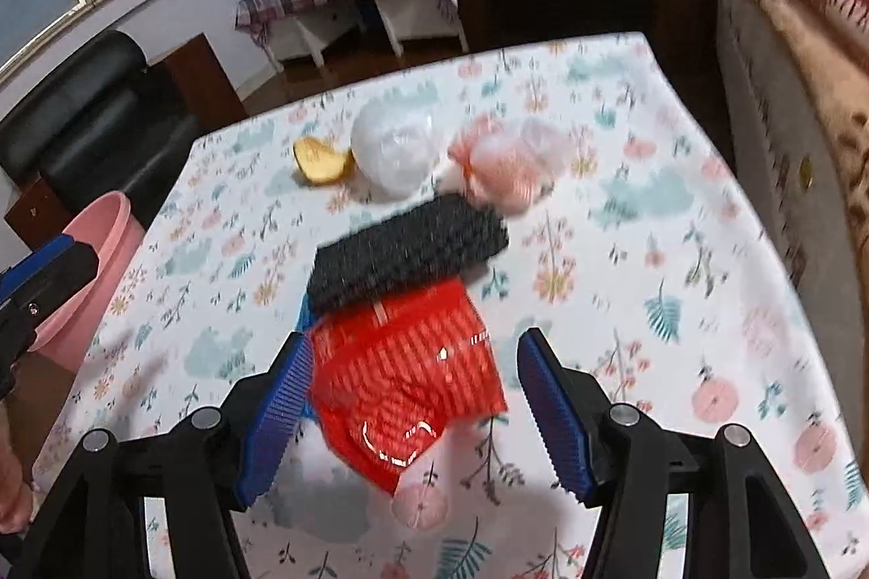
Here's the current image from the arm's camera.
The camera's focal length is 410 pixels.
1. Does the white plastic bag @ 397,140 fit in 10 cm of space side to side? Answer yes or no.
Yes.
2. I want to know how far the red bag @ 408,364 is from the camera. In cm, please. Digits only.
14.7
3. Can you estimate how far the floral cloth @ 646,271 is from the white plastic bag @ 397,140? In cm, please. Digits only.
16.6
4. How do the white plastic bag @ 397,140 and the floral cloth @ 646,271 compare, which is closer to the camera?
floral cloth
